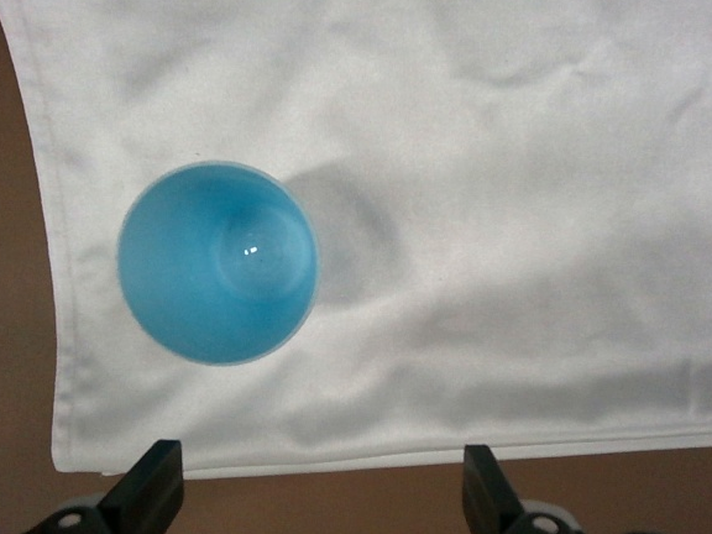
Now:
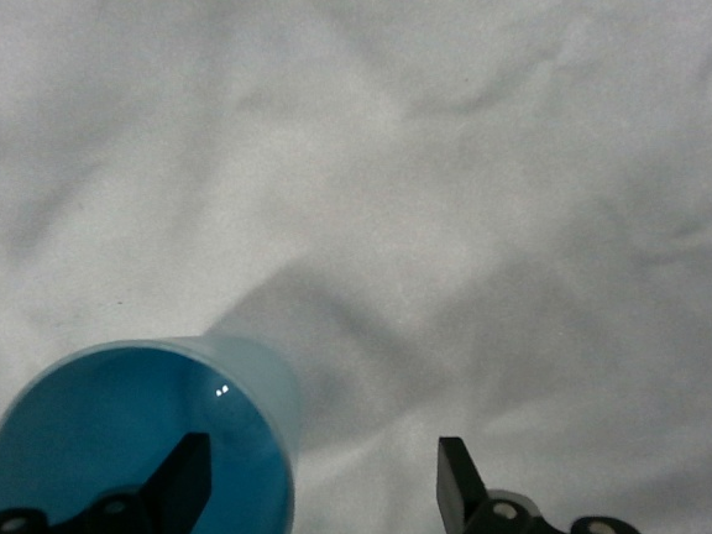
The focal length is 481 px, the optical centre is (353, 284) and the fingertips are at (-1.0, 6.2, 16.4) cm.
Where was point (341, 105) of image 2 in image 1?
[408, 51]
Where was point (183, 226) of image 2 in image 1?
[262, 109]
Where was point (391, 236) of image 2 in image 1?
[415, 163]
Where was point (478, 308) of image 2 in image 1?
[463, 235]
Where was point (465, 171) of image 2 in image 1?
[484, 130]
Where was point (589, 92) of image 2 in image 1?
[592, 97]
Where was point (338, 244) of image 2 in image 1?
[374, 157]
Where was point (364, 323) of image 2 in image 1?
[377, 221]
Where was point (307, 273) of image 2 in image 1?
[345, 172]
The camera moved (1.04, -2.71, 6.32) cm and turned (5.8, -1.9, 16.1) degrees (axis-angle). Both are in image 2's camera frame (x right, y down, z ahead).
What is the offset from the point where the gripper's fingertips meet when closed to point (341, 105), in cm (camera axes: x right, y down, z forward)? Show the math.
Match in image 1: (408, 51)
Lens distortion: small
Corrected for the turn = (408, 51) rotated by (-5.8, 1.9, -16.1) degrees = (364, 100)
Shift in x = 364 - 341 = 23 px
Pixels from centre = 364 - 353 = 11 px
Depth = (focal length × move right - pixels from centre × move ahead) / shift = (481 × 1.04 - 11 × 6.32) / 23 = (500.24 - 69.52) / 23 = 430.72 / 23 = 18.7 cm
Right of the camera = (x - centre x) × depth / focal length = (341 - 353) × 18.7 / 481 = -0.5 cm
Down from the camera = (y - centre y) × depth / focal length = (105 - 284) × 18.7 / 481 = -7.0 cm
From the fingertips = (right, down, depth) - fingertips = (-0.5, -7.0, 18.7) - (-1.0, 6.2, 16.4) = (0.5, -13.2, 2.3) cm
Between the fingers? no
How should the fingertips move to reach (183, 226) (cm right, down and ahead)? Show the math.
Match in image 1: (262, 109)
Lens distortion: small
Corrected for the turn = (262, 109) rotated by (-5.8, 1.9, -16.1) degrees = (244, 191)
Shift in x = 244 - 183 = 61 px
Pixels from centre = 244 - 353 = -109 px
Depth = (focal length × move right - pixels from centre × move ahead) / shift = (481 × 1.04 - (-109) × 6.32) / 61 = (500.24 - (-688.88)) / 61 = 1189.12 / 61 = 19.5 cm
Right of the camera = (x - centre x) × depth / focal length = (183 - 353) × 19.5 / 481 = -6.9 cm
Down from the camera = (y - centre y) × depth / focal length = (226 - 284) × 19.5 / 481 = -2.4 cm
From the fingertips = (right, down, depth) - fingertips = (-6.9, -2.4, 19.5) - (-1.0, 6.2, 16.4) = (-5.9, -8.6, 3.1) cm
Between the fingers? no
